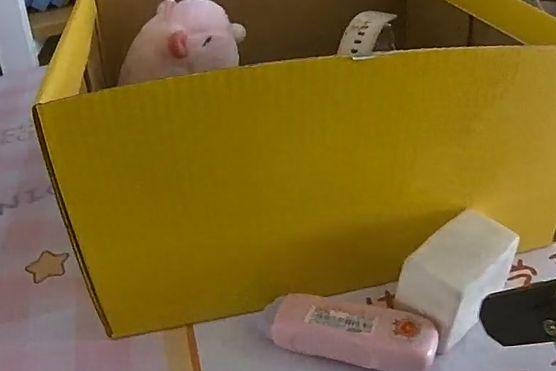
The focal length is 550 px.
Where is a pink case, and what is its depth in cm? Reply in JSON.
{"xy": [352, 332], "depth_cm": 21.8}
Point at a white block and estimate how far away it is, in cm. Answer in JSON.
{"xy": [459, 274], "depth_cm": 21.1}
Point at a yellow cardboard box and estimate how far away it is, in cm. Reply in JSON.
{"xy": [309, 171], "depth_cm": 20.6}
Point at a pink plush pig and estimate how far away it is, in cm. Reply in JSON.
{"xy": [184, 43], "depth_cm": 28.3}
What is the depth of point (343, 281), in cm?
25.2
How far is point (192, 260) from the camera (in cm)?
22.1
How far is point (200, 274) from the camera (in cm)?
22.7
